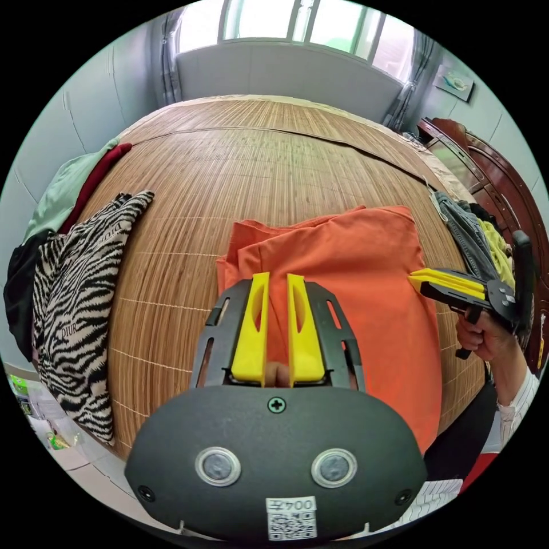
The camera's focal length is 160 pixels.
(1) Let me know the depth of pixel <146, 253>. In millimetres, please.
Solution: approx. 184 mm
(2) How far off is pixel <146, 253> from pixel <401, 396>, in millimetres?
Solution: approx. 394 mm
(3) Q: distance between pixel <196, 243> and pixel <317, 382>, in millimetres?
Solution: approx. 208 mm
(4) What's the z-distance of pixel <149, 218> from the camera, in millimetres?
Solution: approx. 207 mm
